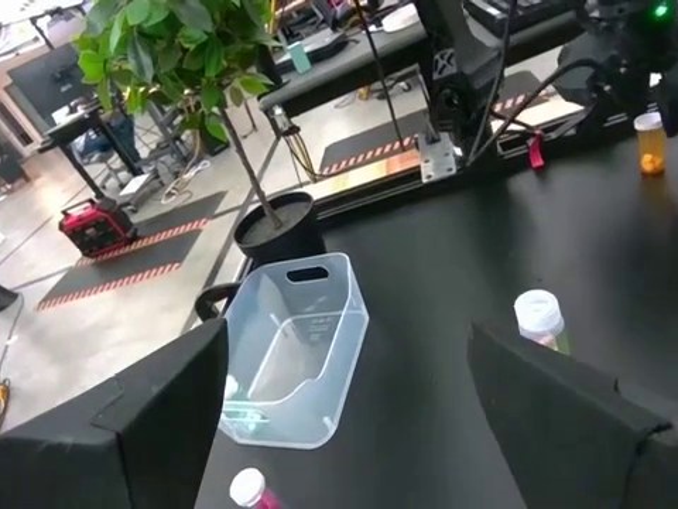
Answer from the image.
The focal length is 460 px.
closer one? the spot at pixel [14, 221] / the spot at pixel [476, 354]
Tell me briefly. The closer one is the spot at pixel [476, 354].
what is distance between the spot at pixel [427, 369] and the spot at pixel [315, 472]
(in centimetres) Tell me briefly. It's about 13.9 centimetres.
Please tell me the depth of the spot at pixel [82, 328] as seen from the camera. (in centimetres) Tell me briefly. The camera is 272.7 centimetres from the spot at pixel [82, 328].
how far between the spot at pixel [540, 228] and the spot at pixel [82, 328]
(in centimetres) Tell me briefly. About 289.5 centimetres.
